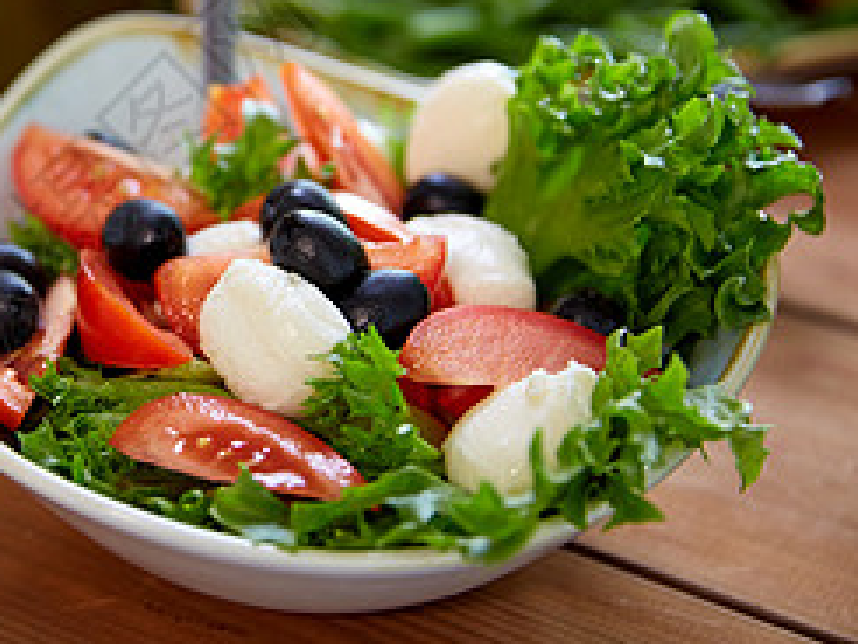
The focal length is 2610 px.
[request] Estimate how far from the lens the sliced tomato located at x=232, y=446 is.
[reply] It's 0.508 metres away.
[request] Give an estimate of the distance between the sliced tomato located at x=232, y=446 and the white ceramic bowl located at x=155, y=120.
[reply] Somewhere around 0.139 metres.
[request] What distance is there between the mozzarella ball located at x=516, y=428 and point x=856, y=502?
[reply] Roughly 0.131 metres in a straight line.
